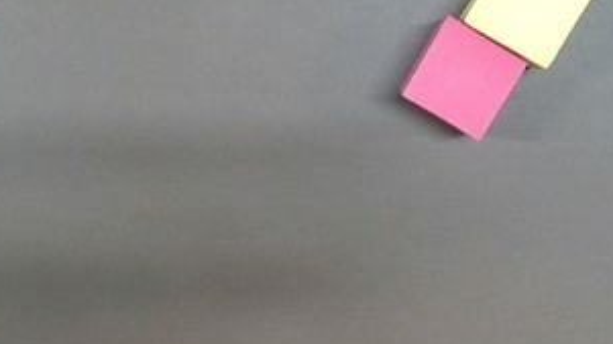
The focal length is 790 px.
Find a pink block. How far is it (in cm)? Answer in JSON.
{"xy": [463, 76], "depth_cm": 50.9}
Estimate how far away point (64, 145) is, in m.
0.59
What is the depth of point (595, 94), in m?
0.56
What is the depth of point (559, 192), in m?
0.57
